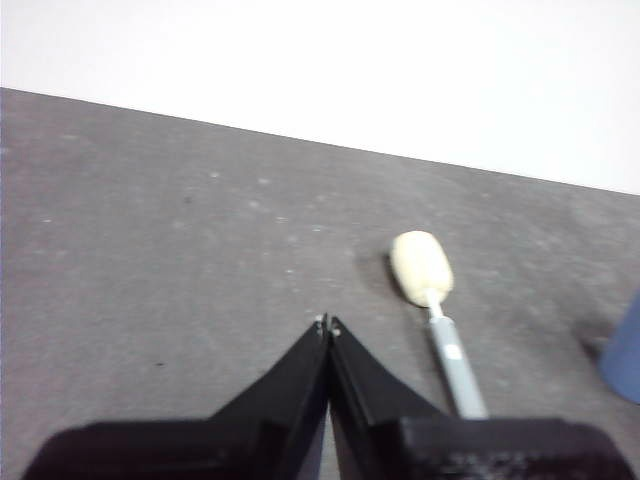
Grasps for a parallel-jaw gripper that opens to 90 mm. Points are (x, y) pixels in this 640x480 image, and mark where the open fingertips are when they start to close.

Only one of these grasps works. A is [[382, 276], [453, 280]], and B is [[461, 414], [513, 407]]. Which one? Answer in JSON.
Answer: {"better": "A", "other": "off_balance"}

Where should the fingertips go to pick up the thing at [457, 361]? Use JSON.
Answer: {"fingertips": [[383, 287], [460, 293]]}

